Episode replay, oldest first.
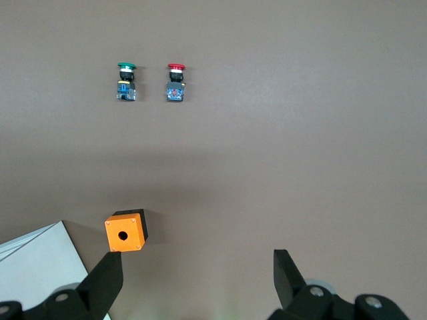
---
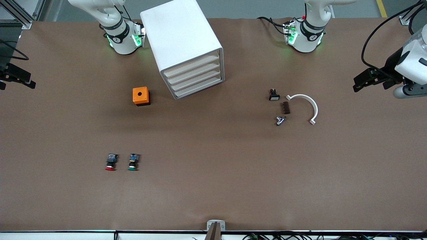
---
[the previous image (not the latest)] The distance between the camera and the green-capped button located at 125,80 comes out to 56.5cm.
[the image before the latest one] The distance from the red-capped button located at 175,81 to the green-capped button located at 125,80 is 11.0cm.
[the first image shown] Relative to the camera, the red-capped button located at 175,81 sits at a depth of 56.9cm.
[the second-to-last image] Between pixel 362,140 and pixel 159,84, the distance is 49.2cm.
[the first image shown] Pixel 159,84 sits 59.0cm from the camera.
